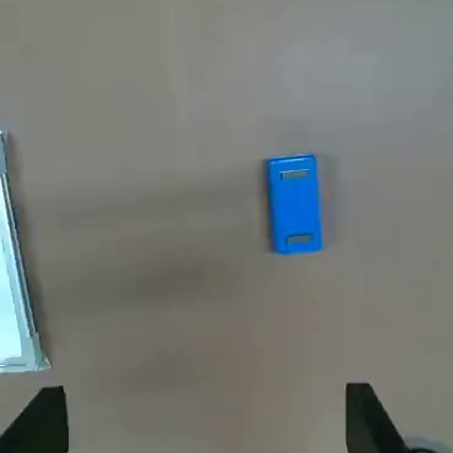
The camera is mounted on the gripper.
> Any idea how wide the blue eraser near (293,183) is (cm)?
5.3 centimeters
